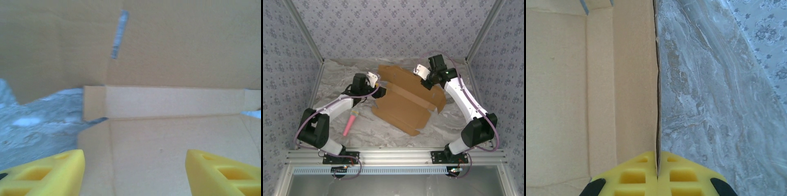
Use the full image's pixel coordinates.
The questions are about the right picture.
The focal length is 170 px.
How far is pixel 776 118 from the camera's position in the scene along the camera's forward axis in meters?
0.435

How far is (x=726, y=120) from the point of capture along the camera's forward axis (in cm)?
38.0

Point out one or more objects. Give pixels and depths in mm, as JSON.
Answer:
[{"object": "box", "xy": [561, 79], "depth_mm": 268}]

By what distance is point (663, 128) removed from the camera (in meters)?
0.325

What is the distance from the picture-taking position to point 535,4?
26.3 centimetres

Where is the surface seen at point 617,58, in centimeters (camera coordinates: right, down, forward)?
(-6.3, -6.4, 27.0)

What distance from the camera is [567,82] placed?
270mm

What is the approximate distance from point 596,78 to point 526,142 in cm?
14.2

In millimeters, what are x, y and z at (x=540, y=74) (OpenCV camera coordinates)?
(-184, -38, 261)

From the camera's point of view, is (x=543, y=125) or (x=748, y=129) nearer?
(x=543, y=125)

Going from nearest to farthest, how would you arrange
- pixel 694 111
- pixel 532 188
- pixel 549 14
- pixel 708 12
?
pixel 532 188
pixel 549 14
pixel 694 111
pixel 708 12

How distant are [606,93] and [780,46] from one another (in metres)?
0.410

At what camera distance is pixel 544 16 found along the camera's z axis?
10.55 inches

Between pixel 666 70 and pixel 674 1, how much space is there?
0.518 feet

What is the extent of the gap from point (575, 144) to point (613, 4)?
0.240 meters

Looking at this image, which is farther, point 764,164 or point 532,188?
point 764,164

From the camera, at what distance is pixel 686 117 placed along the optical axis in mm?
346

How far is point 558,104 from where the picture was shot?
264 millimetres
